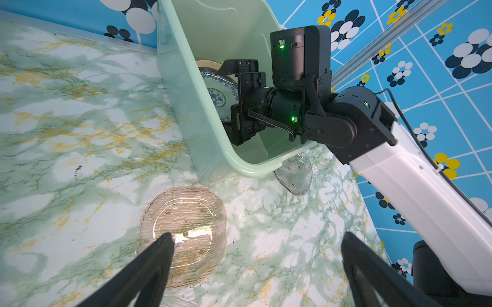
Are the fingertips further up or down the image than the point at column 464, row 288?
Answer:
Up.
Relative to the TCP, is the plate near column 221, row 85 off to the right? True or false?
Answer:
false
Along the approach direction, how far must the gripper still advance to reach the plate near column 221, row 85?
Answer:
Roughly 38.1 cm.
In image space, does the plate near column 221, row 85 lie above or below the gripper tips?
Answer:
Above.
